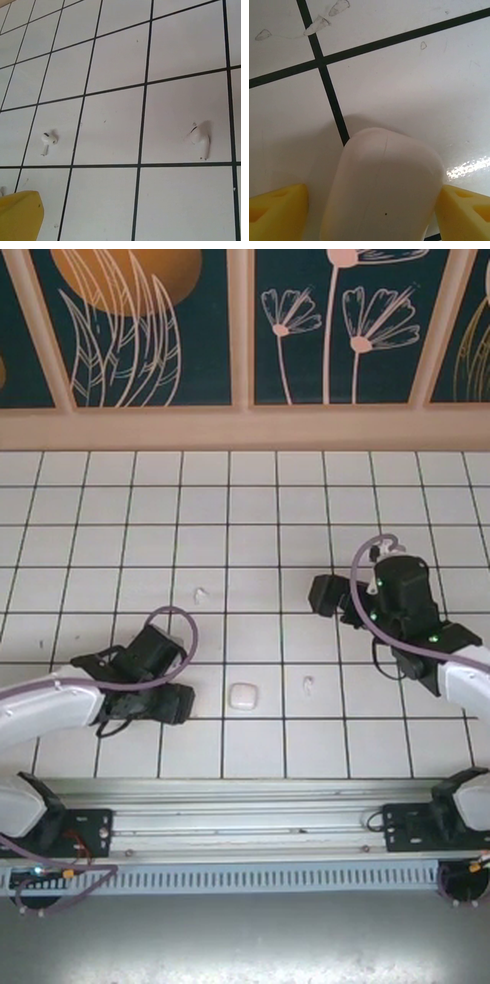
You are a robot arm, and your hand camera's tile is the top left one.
Relative to my fingers, the earbud at 200,137 is on my right.
The gripper's remaining advance to be level with the earbud at 200,137 is 136 mm.
